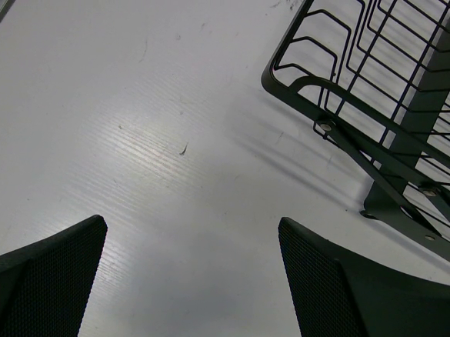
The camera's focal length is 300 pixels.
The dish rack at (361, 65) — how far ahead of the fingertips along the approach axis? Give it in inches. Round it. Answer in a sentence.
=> Along where the gripper points, the separation between its tips and the dish rack is 10 inches.
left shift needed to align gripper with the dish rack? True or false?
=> False
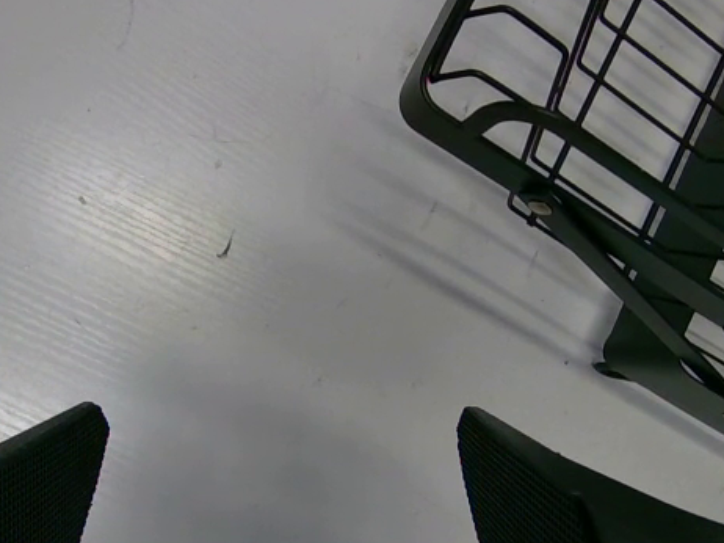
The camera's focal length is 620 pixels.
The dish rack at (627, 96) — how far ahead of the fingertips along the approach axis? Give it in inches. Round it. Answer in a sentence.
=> Along where the gripper points, the separation between its tips and the dish rack is 10 inches.
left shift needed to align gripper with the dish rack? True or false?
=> False
